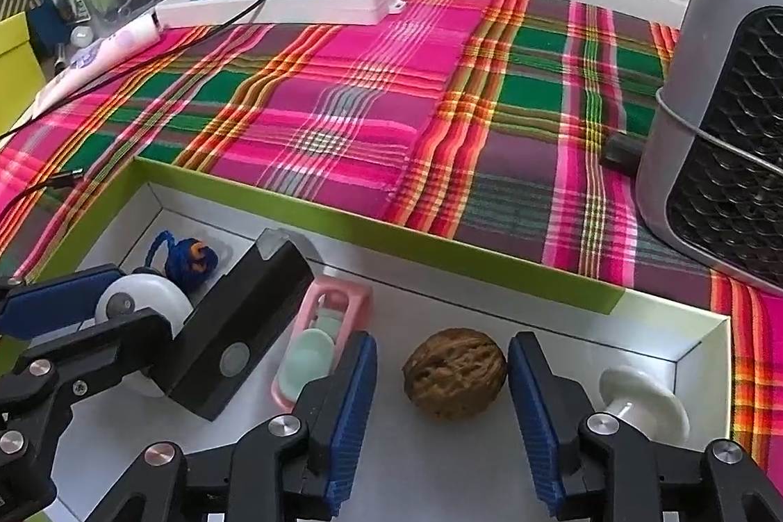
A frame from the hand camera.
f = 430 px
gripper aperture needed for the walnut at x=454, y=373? 28 millimeters
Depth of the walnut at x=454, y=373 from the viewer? 111 millimeters
